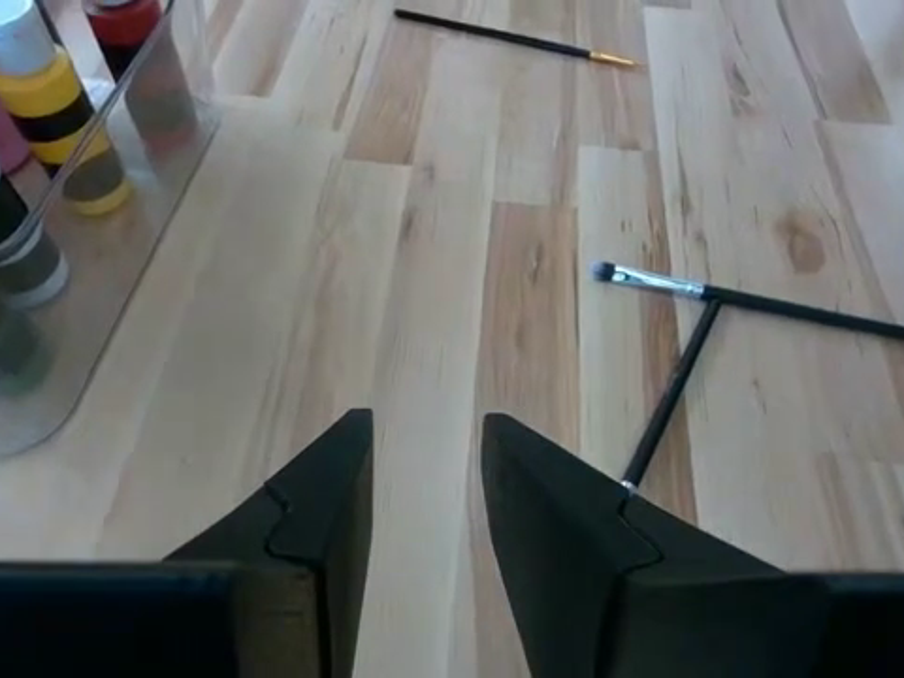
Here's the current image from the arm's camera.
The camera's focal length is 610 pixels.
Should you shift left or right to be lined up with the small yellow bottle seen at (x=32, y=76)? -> left
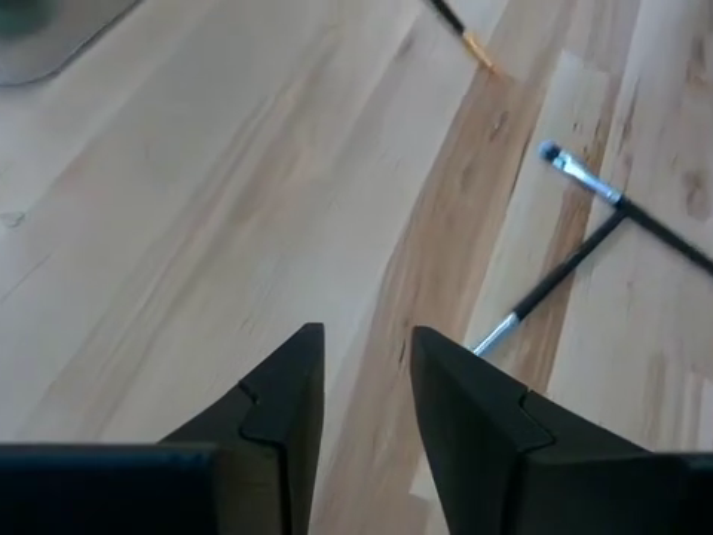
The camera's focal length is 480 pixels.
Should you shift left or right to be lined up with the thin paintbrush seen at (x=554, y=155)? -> right
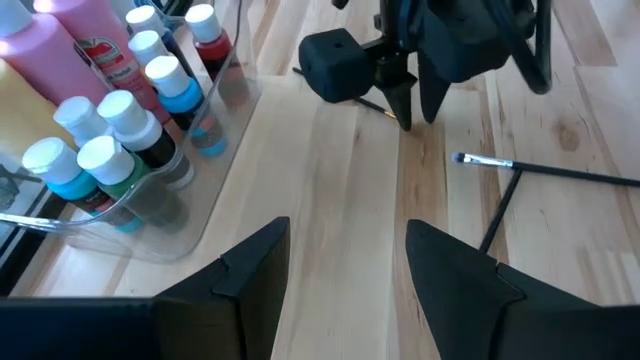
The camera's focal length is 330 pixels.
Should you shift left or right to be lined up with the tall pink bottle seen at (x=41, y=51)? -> left
